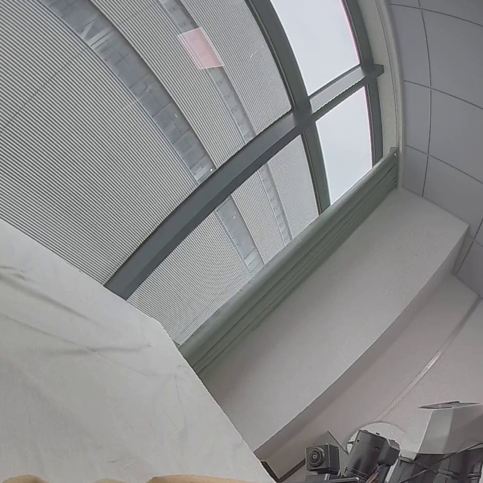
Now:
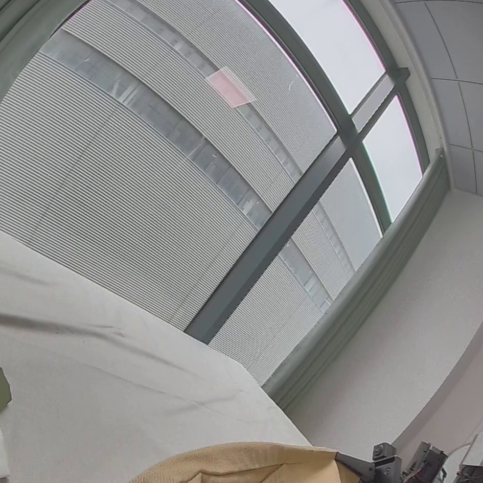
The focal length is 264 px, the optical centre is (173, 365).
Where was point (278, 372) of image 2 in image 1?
[197, 334]
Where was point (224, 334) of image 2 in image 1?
[145, 288]
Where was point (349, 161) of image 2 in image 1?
[298, 137]
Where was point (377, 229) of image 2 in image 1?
[315, 208]
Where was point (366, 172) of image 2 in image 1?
[313, 152]
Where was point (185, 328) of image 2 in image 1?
[107, 279]
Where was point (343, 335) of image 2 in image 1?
[265, 306]
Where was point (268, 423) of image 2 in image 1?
[171, 378]
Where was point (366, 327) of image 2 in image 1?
[290, 301]
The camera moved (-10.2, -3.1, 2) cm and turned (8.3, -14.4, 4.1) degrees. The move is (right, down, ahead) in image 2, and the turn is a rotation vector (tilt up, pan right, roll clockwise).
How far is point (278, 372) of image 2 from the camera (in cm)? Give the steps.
Match in image 1: (197, 334)
Lens distortion: too large to triangulate
Depth ≈ 181.9 cm
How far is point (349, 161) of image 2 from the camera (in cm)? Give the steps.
Match in image 1: (298, 137)
Lens distortion: too large to triangulate
Depth ≈ 117.7 cm
